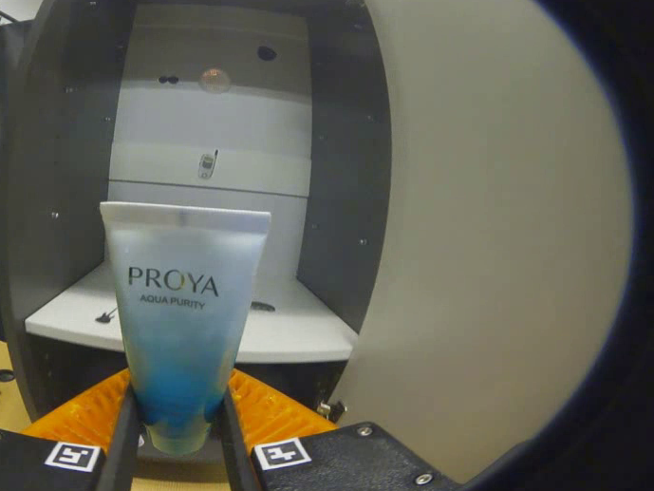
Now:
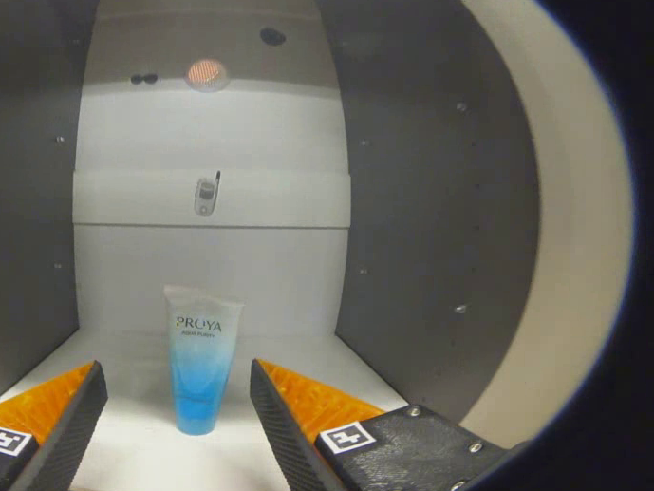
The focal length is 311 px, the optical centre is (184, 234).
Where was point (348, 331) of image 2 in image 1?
[305, 275]
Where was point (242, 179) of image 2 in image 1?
[233, 157]
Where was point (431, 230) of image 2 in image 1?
[351, 192]
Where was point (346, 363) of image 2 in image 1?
[300, 290]
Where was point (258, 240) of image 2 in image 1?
[241, 200]
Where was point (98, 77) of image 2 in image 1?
[133, 74]
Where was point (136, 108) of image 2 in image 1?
[161, 101]
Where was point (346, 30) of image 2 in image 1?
[323, 53]
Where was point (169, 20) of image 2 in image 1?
[190, 33]
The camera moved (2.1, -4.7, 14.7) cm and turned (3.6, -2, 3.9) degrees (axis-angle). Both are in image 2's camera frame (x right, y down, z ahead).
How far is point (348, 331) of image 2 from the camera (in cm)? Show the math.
Match in image 1: (305, 275)
Lens distortion: too large to triangulate
Depth by eye ~ 31.5 cm
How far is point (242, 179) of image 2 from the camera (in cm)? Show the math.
Match in image 1: (233, 157)
Lens distortion: too large to triangulate
Depth by eye ~ 34.0 cm
